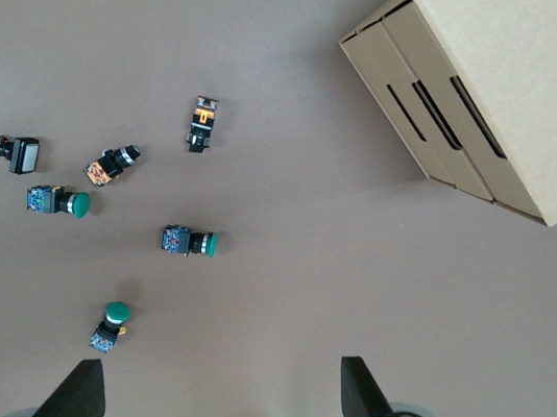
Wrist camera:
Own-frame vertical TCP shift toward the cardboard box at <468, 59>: up
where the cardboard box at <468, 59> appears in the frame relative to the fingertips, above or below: above
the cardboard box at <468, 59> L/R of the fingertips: right
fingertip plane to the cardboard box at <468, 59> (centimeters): 18.1
